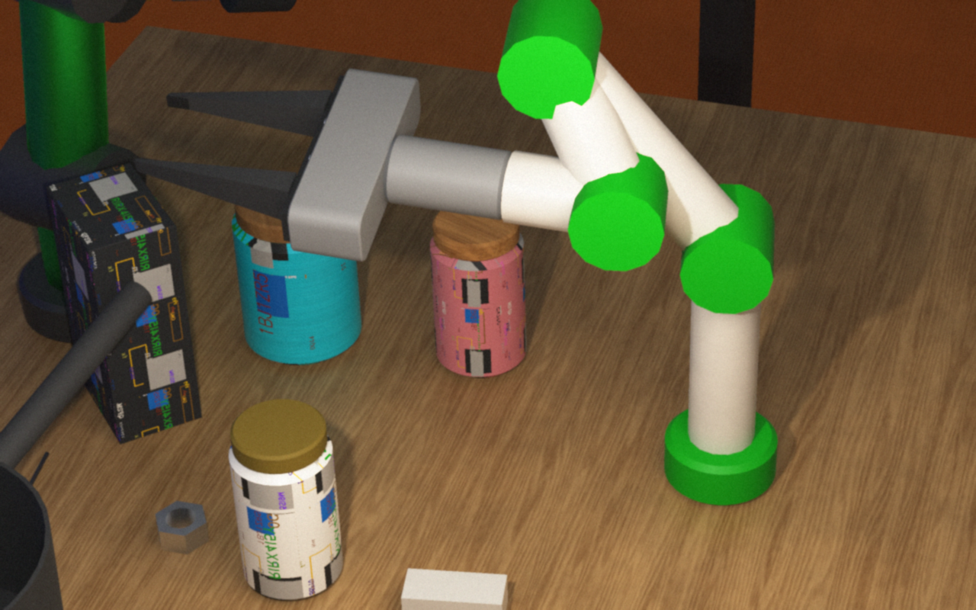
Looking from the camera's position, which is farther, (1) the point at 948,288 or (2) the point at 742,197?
(1) the point at 948,288

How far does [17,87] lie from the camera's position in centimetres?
365.5

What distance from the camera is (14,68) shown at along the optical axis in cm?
370.5

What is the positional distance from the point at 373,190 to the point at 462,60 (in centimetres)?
229.4

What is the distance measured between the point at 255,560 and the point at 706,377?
1.045 ft

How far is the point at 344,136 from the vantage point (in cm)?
143.9

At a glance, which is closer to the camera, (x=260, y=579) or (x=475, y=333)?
(x=260, y=579)

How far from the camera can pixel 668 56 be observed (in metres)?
3.671

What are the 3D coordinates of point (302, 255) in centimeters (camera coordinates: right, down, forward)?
(-13.2, -3.6, 163.6)

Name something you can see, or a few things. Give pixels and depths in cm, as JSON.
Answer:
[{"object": "nut", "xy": [180, 519], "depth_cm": 155.6}]

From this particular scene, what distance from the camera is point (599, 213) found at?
1388mm

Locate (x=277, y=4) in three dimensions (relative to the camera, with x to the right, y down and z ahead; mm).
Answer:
(-180, -257, 1962)

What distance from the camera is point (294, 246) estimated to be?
4.643ft

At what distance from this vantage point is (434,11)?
381.2 centimetres

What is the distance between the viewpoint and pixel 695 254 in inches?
56.83

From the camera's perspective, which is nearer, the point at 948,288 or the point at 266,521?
the point at 266,521

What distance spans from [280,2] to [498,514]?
1.955ft

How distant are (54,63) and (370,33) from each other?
2.159 m
